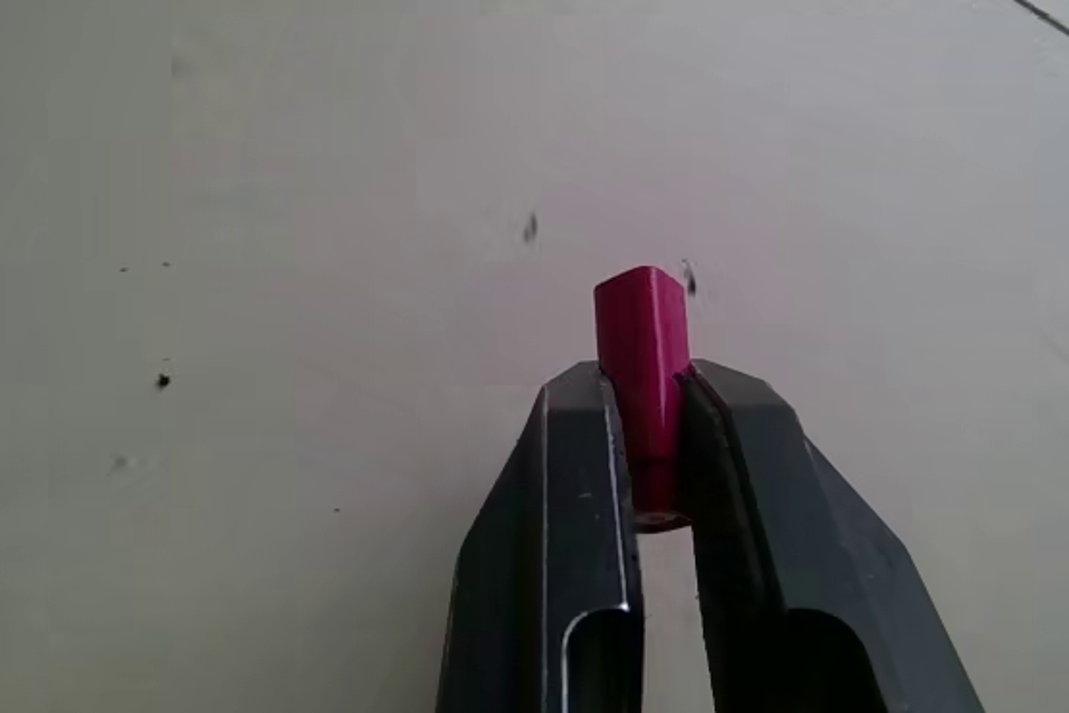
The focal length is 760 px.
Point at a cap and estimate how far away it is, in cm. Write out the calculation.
Position in the image: (648, 367)
Edge pixels: (636, 266), (658, 528)
Size in pixels = sqrt((658 - 636)^2 + (528 - 266)^2) = 263 px
Real size ≈ 3.3 cm
Depth = focal length * real size / size in pixels = 760 * 3.3 / 263 = 9.5 cm
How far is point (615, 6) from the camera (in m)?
0.176
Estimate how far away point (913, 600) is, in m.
0.062
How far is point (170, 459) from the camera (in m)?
0.121
